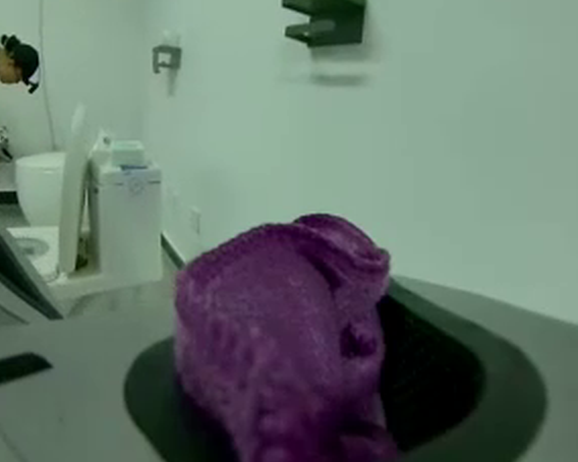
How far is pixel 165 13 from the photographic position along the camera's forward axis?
4.839 ft

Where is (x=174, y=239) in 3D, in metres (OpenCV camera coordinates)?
(-0.610, 0.061, 1.675)

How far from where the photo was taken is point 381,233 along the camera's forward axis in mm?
593

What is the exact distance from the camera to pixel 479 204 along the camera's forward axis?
42.7 cm

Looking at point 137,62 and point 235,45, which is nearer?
point 235,45

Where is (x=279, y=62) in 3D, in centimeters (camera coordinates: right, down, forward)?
(-3.5, -43.7, 72.5)

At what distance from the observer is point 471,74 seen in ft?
1.224

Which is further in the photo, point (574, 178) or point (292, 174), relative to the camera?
point (292, 174)

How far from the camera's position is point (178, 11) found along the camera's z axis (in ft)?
4.281

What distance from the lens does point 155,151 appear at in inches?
70.20

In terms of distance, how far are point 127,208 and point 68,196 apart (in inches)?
6.03

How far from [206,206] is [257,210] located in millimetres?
390

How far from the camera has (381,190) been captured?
1.866ft

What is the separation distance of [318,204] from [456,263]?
0.339 metres

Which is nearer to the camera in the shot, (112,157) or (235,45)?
(112,157)

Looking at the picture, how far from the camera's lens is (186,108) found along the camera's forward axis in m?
1.303

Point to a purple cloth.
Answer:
(279, 387)

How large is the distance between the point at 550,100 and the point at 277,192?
66.6 centimetres
